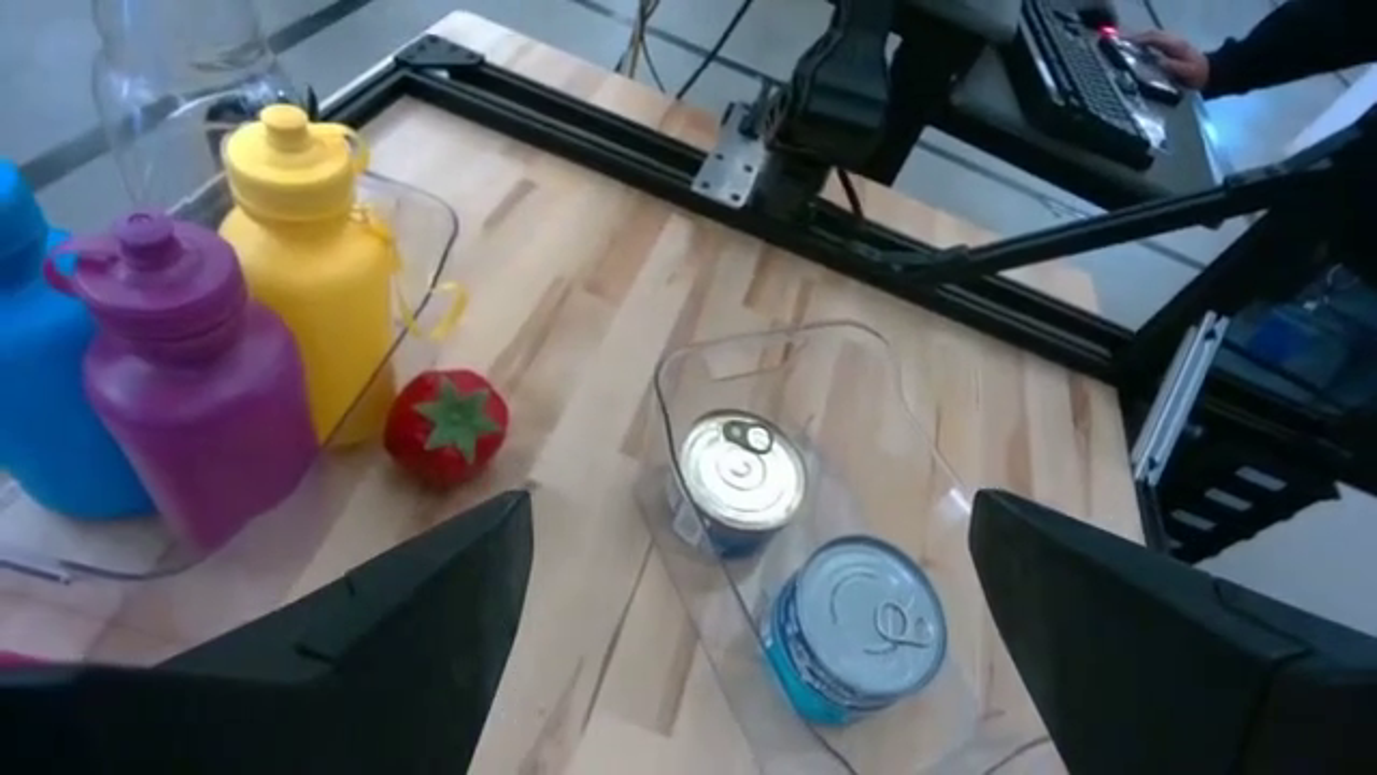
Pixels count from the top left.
**how wide would u say the blue tuna tin is
In cm, please. Tell me briefly.**
My estimate is 9.9 cm.

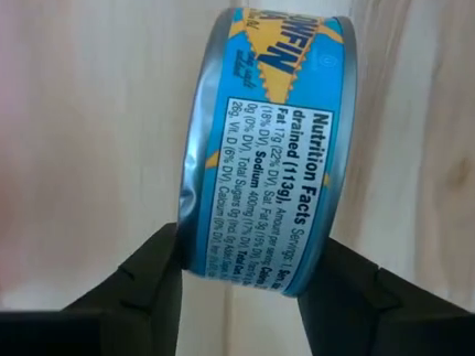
**how wide would u say the tuna can is
In cm, please. Tell me briefly.**
My estimate is 3.4 cm.

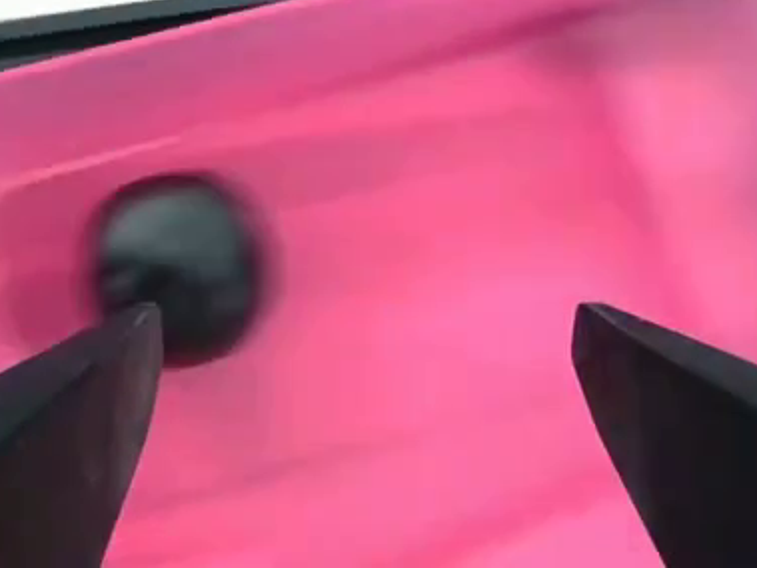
**how wide would u say the dark plum is
In cm, please. Tell me briefly.**
My estimate is 4.3 cm.

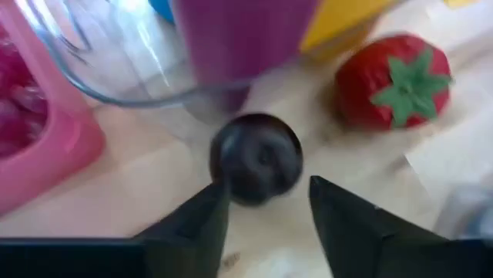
**how wide would u say the dark round fruit is
In cm, please. Tell me briefly.**
My estimate is 5.3 cm.

